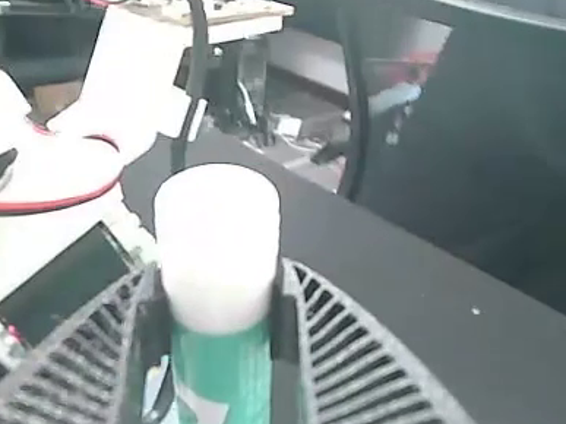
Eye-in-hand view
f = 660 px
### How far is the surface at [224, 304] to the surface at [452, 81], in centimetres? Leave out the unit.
60.7

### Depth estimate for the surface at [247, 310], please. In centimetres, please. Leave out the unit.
12.0

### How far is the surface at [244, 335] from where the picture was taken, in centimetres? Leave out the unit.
12.3

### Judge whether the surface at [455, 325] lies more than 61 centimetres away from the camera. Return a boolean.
False

